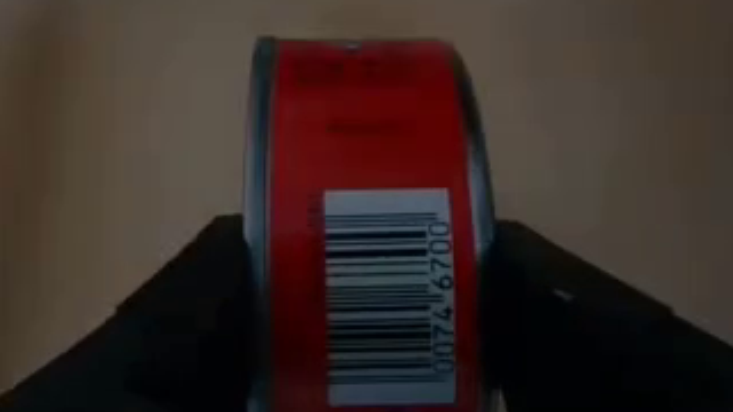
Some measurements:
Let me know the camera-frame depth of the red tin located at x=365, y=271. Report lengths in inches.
3.6 in.

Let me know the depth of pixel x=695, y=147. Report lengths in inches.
7.5 in.

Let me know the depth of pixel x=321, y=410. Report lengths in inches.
3.7 in.

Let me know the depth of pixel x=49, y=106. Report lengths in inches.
10.8 in.

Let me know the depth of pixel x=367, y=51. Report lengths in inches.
4.2 in.

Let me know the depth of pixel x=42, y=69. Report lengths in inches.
11.0 in.

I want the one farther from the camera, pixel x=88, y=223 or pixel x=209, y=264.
Pixel x=88, y=223.

